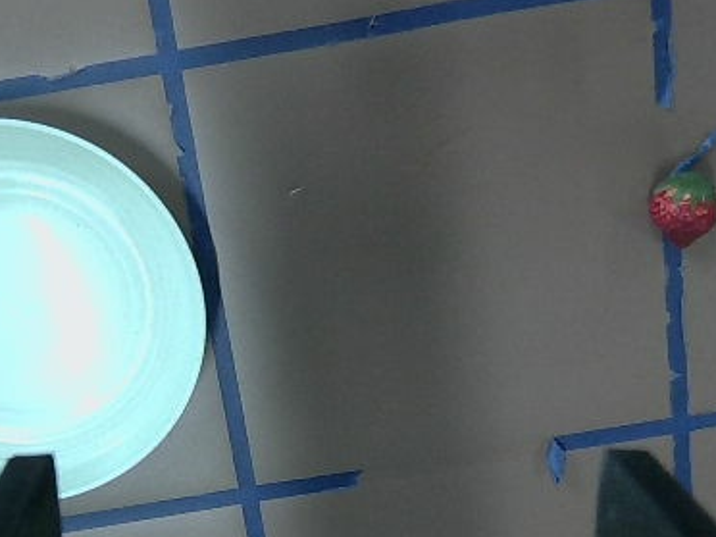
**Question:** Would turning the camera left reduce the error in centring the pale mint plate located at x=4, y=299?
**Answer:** yes

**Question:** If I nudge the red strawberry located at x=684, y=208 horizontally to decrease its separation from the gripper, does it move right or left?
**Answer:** left

